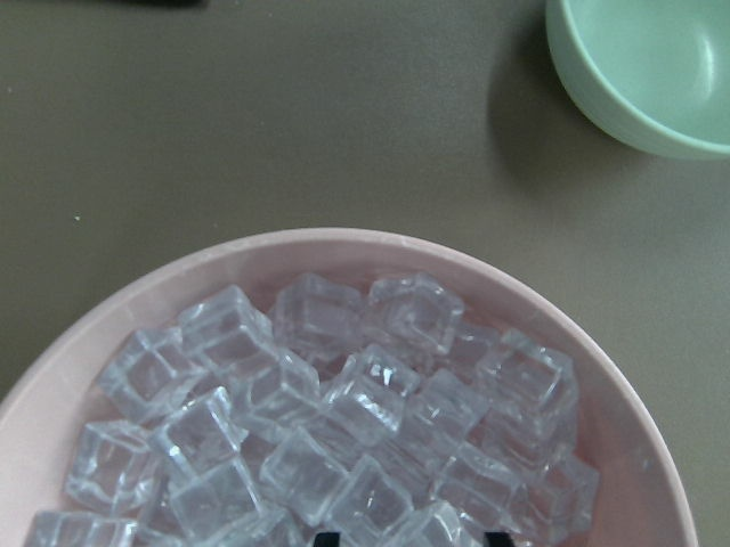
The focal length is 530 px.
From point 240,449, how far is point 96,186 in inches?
5.71

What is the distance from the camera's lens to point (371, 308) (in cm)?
17.6

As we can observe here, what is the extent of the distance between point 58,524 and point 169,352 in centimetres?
6.3

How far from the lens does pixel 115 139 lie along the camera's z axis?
0.243m

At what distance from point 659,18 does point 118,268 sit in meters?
0.285

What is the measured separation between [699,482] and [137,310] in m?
0.254

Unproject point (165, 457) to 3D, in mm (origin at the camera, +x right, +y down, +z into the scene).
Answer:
(-64, 59, 168)

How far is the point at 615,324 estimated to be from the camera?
248 millimetres

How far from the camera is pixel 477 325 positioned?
173 millimetres

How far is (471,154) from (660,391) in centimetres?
14.2

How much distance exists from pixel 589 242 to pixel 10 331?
0.266 metres

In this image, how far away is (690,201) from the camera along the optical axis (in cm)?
25.6

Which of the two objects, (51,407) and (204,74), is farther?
(204,74)

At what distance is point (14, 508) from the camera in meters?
0.160

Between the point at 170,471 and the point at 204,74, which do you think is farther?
the point at 204,74

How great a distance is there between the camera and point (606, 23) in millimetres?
257

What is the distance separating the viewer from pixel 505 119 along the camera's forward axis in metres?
0.254

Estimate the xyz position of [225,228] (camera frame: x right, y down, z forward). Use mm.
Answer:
(-65, -20, 242)

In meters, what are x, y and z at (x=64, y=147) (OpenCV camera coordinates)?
(-0.138, -0.057, 0.241)

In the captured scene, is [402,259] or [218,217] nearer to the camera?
[402,259]

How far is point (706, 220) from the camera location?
10.07 inches
